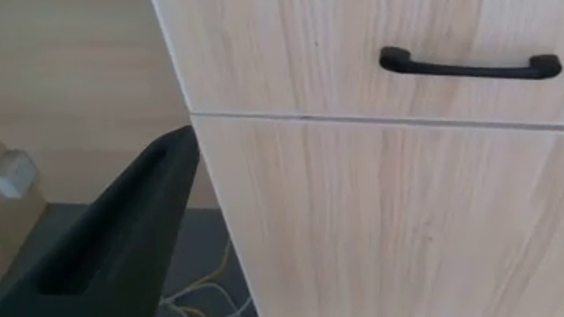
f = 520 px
Which of these is closer to the viewer: the point at (362, 145) or the black handle at (470, 66)? Reply in plain English.
For the point at (362, 145) versus the black handle at (470, 66), closer to the camera is the black handle at (470, 66).
In the actual world, the black handle at (470, 66) is how far from the point at (314, 85) in centimeters? Reply in plain English.
In the real scene, the black handle at (470, 66) and the point at (314, 85) are separated by 12.3 cm, point to point.
distance camera the point at (73, 46)
(in centimeters) Reply in plain English.
From the viewpoint of this photo, the point at (73, 46) is 114.1 cm away.
Is the distance from the camera to the point at (473, 196) greater than the distance to the point at (374, 14)? (Y/N)
Y
Quick one: depth of the point at (545, 74) in centimeters? Reply in plain English.
In camera coordinates, the point at (545, 74) has a depth of 35.9 cm.
How far are the point at (545, 74) and the point at (456, 24) from each other in centimeters? Reply in plain English.
The straight-line distance between the point at (545, 74) and the point at (456, 24) is 8.0 cm.
Please tell me the depth of the point at (456, 24) as seen from the camera. (in centimeters) Reply in plain English.
The depth of the point at (456, 24) is 35.3 cm.
